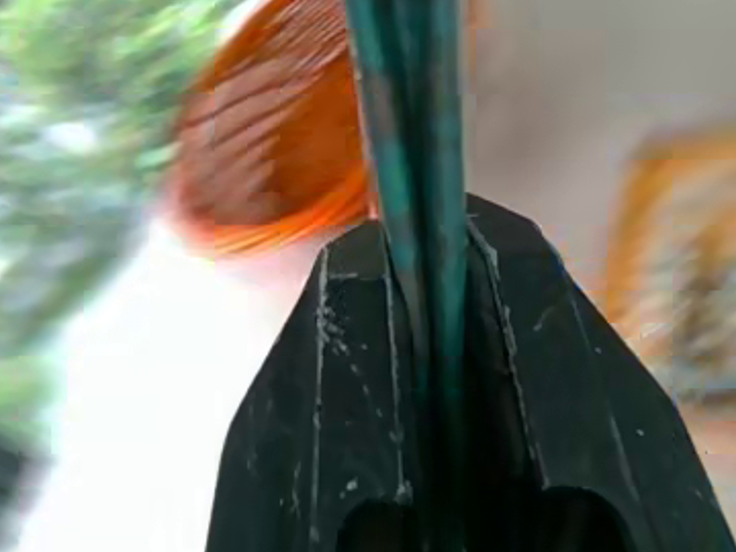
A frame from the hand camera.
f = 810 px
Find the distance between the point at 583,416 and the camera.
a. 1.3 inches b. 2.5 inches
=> b
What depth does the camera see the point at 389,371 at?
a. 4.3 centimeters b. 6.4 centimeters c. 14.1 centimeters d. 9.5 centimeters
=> b
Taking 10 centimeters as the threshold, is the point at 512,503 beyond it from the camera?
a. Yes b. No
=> b
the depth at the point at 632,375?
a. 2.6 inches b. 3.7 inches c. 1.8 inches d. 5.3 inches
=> a
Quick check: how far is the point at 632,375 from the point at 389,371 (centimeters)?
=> 2.0 centimeters.
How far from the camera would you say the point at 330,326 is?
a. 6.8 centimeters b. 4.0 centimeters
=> a
